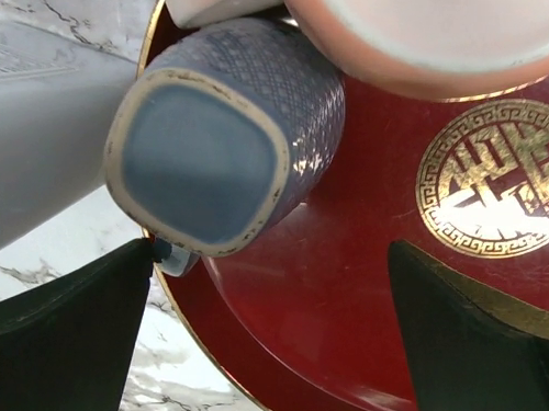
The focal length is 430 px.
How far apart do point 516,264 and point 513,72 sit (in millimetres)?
134

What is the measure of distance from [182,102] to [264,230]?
0.04 meters

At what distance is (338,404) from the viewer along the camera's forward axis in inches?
9.01

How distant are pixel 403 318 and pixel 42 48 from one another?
6.36 inches

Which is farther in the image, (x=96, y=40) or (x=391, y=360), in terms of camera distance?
(x=391, y=360)

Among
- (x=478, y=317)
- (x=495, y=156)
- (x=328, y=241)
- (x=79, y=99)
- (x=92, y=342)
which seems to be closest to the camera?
(x=478, y=317)

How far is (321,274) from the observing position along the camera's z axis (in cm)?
20.6

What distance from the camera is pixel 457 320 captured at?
8.9 centimetres

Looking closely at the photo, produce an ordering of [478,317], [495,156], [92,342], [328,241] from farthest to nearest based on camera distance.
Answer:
[328,241] → [495,156] → [92,342] → [478,317]

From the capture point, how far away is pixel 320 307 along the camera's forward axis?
213 millimetres

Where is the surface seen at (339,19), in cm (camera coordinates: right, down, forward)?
(1.3, -3.6, 8.2)

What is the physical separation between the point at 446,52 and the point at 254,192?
0.05 m

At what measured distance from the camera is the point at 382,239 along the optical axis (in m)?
0.20

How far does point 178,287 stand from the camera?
0.20 m

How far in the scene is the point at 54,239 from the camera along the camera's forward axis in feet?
0.74

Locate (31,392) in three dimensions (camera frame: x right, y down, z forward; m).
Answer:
(-0.046, 0.036, 0.083)

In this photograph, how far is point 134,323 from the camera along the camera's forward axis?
0.14 metres

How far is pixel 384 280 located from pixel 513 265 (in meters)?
0.06

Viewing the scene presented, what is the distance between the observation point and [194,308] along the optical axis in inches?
7.98

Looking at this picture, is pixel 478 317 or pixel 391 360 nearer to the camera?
pixel 478 317

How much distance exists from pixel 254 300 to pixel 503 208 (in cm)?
12.4

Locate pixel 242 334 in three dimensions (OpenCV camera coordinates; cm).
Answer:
(-1.6, 6.6, 22.0)

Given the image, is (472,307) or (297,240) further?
(297,240)
